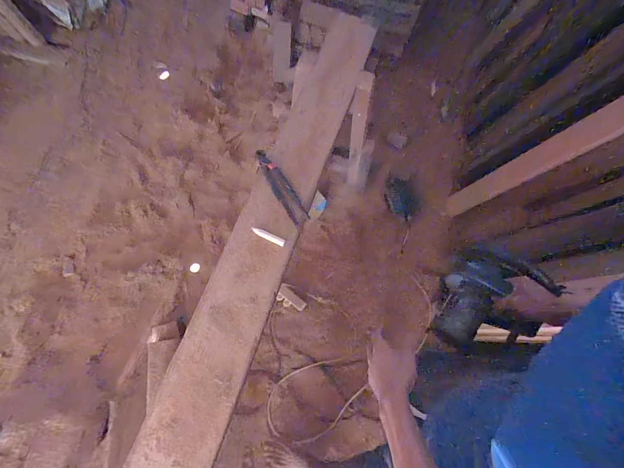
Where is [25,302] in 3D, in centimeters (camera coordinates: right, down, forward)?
(-131.0, 31.2, 133.5)

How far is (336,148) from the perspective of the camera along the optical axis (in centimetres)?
130.1

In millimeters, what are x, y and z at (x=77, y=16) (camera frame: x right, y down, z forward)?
(-1532, -1423, 1909)

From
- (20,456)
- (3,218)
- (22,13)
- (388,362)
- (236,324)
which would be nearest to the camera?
(388,362)

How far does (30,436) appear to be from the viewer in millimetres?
1025

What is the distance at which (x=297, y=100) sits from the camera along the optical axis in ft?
3.844

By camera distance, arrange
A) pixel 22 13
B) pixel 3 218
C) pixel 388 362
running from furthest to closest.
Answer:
1. pixel 22 13
2. pixel 3 218
3. pixel 388 362

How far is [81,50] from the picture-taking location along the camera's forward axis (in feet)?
6.103

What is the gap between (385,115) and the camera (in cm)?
109.6

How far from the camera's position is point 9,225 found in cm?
145.5

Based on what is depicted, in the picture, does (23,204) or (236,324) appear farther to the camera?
(23,204)

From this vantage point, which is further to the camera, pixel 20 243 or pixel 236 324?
pixel 20 243

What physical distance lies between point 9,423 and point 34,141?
4.663 ft

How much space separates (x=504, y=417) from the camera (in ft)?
1.356

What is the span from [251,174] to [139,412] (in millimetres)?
1209

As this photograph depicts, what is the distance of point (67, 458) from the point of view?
3.296 ft

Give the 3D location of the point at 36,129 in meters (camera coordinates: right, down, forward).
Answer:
(-1.514, -0.578, 1.607)

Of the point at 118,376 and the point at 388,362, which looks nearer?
the point at 388,362

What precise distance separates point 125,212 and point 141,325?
1.922ft

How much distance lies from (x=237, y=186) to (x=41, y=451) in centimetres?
129.5

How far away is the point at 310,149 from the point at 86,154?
122.2 cm

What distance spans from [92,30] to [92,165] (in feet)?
3.334

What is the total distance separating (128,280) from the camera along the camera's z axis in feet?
4.280
